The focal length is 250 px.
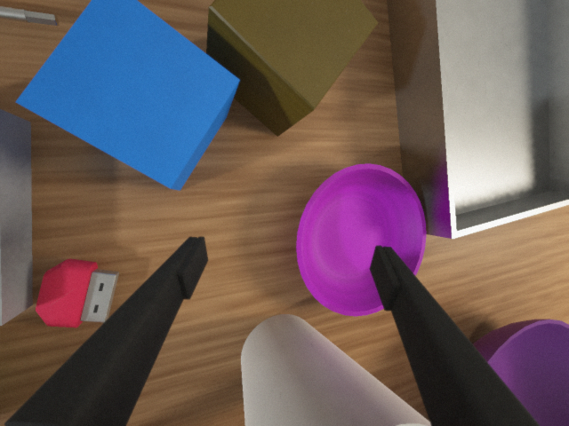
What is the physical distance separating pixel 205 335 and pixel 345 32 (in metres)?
0.17

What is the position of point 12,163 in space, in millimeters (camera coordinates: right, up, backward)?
(-112, 20, -102)

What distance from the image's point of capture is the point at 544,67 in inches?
8.75

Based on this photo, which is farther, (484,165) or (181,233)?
(484,165)

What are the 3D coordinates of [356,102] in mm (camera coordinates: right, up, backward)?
(48, 74, -166)

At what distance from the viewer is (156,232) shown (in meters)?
0.13

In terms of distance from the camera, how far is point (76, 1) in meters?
0.12

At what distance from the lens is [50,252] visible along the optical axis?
0.12 metres

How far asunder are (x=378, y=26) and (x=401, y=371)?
254 mm

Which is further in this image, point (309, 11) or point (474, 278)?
point (474, 278)

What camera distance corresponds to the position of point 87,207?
12.2 cm

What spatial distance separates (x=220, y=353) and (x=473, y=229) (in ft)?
0.58

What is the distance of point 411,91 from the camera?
0.536 feet

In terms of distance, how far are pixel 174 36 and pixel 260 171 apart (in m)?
0.08

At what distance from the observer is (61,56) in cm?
7.7

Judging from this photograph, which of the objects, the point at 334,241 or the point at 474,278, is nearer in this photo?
the point at 334,241

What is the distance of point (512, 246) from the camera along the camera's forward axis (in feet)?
0.75
